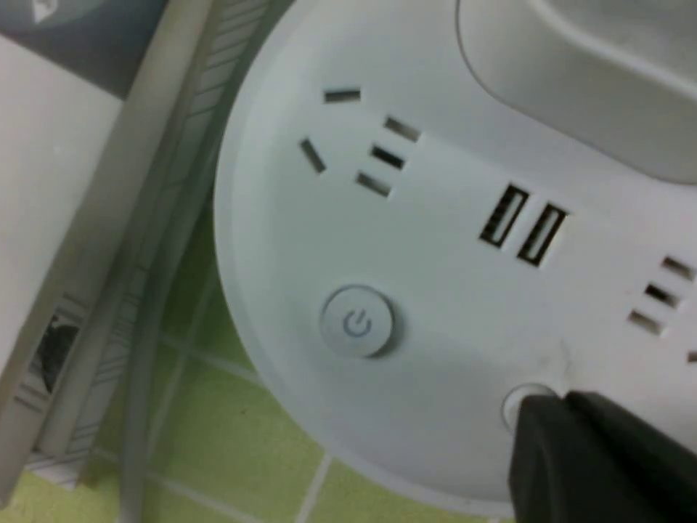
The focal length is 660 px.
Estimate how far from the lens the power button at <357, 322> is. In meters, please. 0.147
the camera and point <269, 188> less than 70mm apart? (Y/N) N.
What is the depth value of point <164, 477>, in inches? 7.4
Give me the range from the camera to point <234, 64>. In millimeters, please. 165
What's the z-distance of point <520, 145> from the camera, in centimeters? 14.2
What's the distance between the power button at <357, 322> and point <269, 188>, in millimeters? 36
